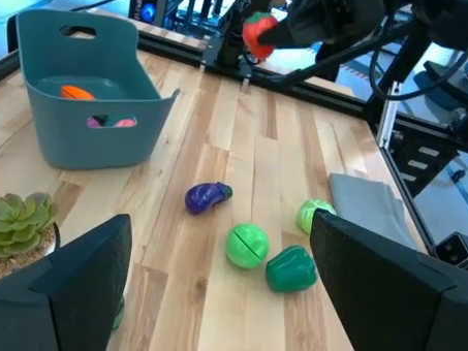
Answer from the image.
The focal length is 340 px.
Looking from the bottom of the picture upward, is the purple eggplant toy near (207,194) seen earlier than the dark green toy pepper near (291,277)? no
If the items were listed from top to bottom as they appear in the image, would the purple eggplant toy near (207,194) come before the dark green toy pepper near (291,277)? yes
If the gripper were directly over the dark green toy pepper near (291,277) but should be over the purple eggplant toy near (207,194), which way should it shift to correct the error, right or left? left
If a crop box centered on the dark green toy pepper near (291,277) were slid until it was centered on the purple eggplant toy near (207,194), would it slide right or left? left
